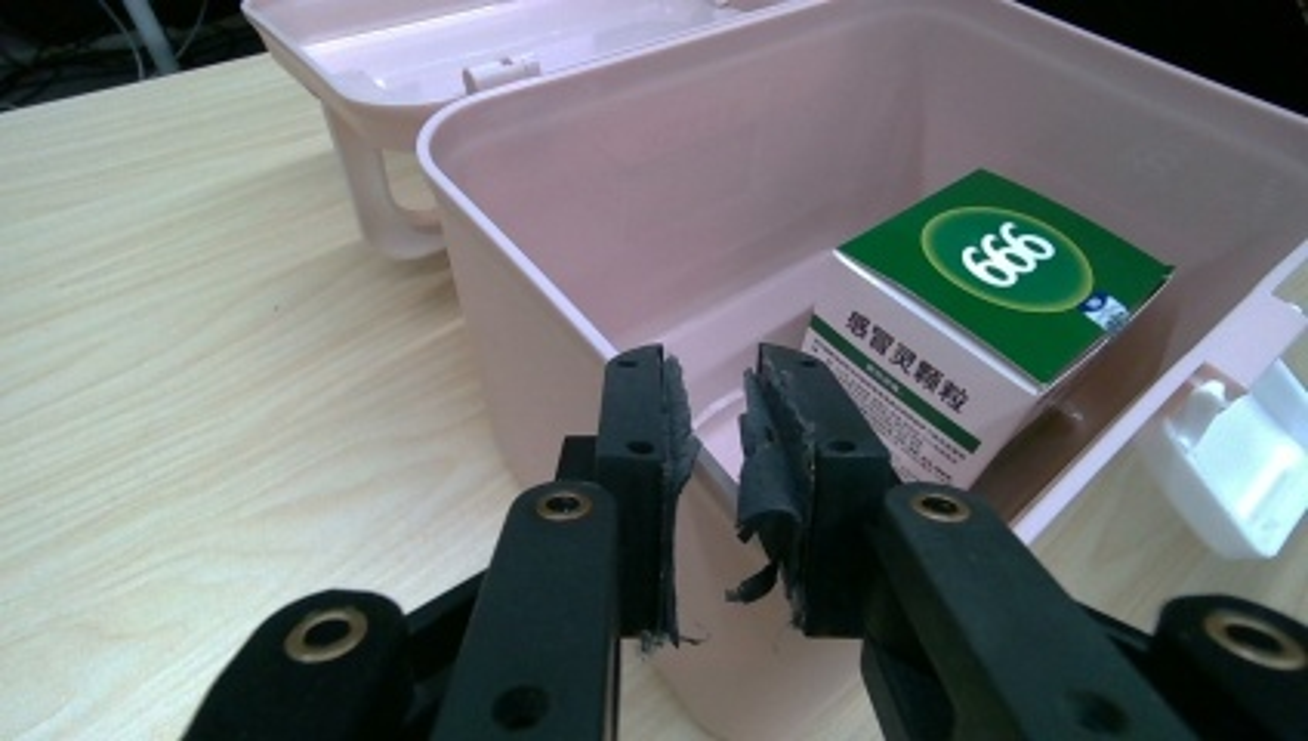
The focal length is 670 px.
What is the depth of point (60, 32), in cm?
153.5
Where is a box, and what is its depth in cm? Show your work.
Pixel: (982, 291)
Edge pixels: (887, 223), (1057, 394)
Size in the image = √((1057 - 887)² + (394 - 223)²) = 241 px
True size ≈ 7.7 cm
Distance = focal length · true size / size in the image = 670 · 7.7 / 241 = 21.4 cm
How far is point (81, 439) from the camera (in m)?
0.245
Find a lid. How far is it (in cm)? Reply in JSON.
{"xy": [402, 54], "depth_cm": 28.6}
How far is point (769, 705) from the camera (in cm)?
14.8
